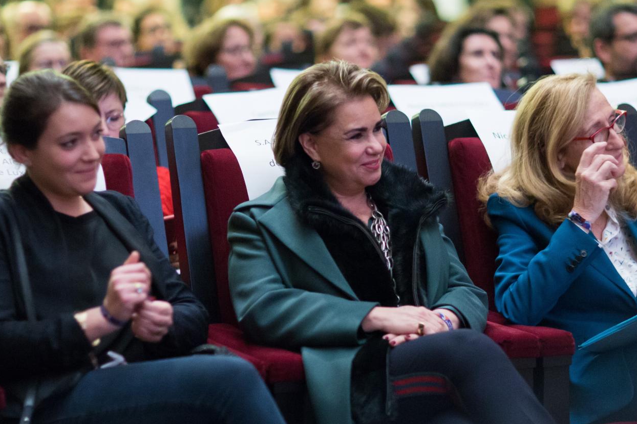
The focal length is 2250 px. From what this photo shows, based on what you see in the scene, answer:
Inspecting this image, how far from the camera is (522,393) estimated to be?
397 centimetres

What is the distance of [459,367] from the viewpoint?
4035mm

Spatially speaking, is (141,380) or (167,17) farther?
(167,17)

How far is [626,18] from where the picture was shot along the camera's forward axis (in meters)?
9.24

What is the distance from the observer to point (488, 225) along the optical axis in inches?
198

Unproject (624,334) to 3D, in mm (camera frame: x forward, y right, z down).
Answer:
(4462, 608, 243)

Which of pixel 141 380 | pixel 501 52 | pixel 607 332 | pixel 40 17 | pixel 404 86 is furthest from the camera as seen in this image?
pixel 40 17

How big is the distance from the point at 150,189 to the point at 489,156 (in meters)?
0.85

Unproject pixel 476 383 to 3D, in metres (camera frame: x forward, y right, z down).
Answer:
(4.00, 0.28, 0.30)

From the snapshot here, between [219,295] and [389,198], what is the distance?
16.0 inches

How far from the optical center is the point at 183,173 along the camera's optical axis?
478 cm

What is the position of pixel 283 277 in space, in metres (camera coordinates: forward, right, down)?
(4.43, -0.07, 0.13)

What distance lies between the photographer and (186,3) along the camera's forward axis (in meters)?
22.4

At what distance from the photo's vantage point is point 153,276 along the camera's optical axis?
4.12 meters

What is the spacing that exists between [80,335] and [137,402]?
15cm

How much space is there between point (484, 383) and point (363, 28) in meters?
6.60

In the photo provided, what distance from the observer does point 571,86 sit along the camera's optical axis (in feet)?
16.2

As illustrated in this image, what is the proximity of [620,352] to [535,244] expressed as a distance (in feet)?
1.22

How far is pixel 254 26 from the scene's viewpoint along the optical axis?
11.6m

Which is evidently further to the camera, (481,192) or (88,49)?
(88,49)

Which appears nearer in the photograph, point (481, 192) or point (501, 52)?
point (481, 192)

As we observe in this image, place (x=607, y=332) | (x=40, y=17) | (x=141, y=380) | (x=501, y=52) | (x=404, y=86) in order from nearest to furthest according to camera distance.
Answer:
(x=141, y=380) < (x=607, y=332) < (x=404, y=86) < (x=501, y=52) < (x=40, y=17)

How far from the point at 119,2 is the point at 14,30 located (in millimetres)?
5395
